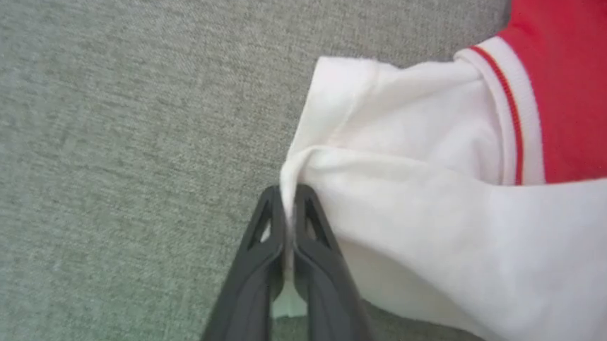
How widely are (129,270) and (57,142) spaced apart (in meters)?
0.04

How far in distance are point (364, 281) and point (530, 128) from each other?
73 mm

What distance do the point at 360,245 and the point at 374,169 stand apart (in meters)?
0.02

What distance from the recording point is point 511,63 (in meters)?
0.12

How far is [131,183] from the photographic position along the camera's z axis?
103 millimetres

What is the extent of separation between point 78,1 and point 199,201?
3.18 inches

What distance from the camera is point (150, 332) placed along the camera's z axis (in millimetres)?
99

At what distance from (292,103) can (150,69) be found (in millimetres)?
47

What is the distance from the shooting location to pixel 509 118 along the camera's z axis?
0.374 ft

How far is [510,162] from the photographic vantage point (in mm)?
112

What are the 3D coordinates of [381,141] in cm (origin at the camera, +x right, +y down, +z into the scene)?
(2.5, -0.9, 11.0)

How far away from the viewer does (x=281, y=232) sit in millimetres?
82

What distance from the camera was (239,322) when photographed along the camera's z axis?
0.203 feet

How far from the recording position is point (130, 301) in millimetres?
99

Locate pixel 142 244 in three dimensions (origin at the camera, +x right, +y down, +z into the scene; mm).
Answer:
(-46, 21, 101)

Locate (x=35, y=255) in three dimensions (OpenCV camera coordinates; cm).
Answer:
(-7.5, 2.4, 9.7)

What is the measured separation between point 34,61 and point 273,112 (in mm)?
77

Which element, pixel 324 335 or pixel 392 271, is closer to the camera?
pixel 324 335

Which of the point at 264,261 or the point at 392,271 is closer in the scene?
the point at 264,261

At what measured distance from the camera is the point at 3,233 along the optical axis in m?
0.10

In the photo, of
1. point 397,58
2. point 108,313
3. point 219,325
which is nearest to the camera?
point 219,325

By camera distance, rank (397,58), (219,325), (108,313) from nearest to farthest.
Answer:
(219,325) → (108,313) → (397,58)

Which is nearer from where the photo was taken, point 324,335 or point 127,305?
point 324,335
